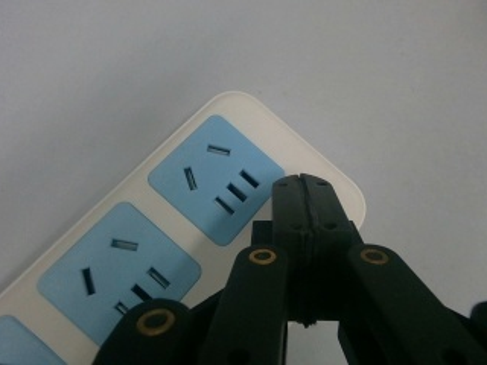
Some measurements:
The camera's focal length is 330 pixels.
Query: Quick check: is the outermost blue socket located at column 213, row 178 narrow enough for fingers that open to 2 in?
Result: Yes
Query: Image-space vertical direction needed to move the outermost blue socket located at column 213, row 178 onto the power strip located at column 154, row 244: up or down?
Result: Down
